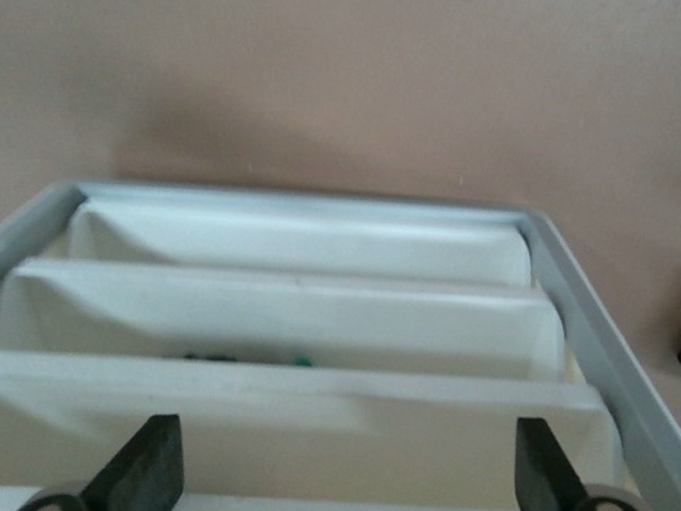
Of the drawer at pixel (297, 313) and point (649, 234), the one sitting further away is point (649, 234).
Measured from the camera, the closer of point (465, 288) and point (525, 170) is point (465, 288).
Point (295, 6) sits 29.3 cm from the camera.
